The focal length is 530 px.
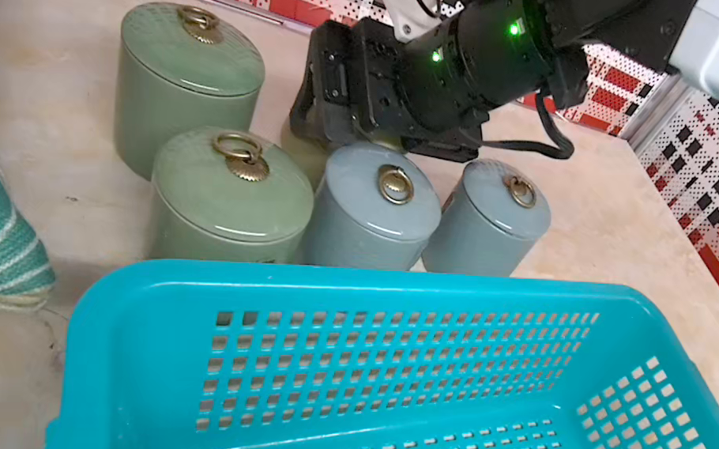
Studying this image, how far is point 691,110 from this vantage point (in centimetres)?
78.7

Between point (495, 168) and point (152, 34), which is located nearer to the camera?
point (152, 34)

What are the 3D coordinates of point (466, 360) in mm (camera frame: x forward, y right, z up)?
(329, 69, -82)

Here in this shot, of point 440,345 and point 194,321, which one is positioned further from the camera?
point 440,345

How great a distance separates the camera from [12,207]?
0.25 m

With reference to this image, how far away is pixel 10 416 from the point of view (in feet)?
0.94

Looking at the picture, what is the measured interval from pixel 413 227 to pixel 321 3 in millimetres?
412

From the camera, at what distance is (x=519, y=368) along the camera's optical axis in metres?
0.36

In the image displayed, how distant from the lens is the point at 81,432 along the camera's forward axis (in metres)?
0.19

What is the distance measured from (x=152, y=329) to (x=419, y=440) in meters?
0.18

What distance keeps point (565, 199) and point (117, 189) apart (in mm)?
459

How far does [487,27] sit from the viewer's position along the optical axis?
291 millimetres

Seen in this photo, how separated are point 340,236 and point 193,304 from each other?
125 millimetres

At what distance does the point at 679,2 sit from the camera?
0.701 ft

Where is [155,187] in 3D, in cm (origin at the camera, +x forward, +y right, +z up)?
(30.8, -9.9, 1.5)

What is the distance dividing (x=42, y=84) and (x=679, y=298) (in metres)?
0.63

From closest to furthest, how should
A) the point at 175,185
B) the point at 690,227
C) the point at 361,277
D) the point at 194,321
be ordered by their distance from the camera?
the point at 194,321
the point at 361,277
the point at 175,185
the point at 690,227

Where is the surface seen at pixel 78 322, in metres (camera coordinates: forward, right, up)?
(0.213, -0.095, -0.034)

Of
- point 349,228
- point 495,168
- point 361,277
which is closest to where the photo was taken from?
point 361,277

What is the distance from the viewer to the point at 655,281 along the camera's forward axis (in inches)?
22.87

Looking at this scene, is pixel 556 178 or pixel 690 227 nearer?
pixel 556 178

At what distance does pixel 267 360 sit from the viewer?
0.912 ft

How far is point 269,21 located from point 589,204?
1.345 ft
